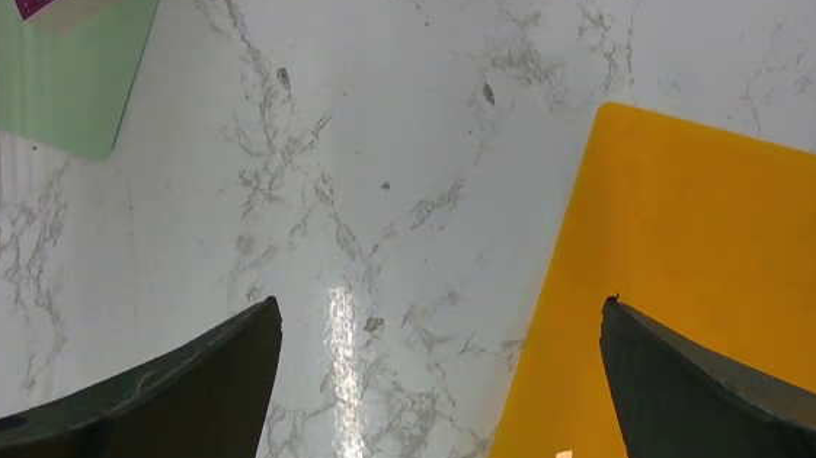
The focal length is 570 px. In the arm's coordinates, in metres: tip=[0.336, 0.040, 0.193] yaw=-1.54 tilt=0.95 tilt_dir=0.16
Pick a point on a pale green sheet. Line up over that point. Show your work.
Pale green sheet: pixel (56, 90)
Where the gripper would land: (497, 296)
Offset right in the image ≈ -0.294 m
Offset up in the image ≈ 0.138 m
Image right, in the arm's axes = (cos(yaw), sin(yaw)) = (cos(-1.54), sin(-1.54)) = (0.031, -1.000)
Image up, in the arm's axes = (-sin(yaw), cos(yaw)) = (1.000, 0.031)
Move = offset right × image right + offset up × image up = -0.294 × (0.031, -1.000) + 0.138 × (1.000, 0.031) = (0.129, 0.298) m
Target = tip + move = (0.336, 0.040) + (0.129, 0.298) = (0.465, 0.338) m
Distance to move = √(0.129² + 0.298²) = 0.325 m
Lined up before moving (within 0.02 m)? 0.325 ≥ 0.02, so no
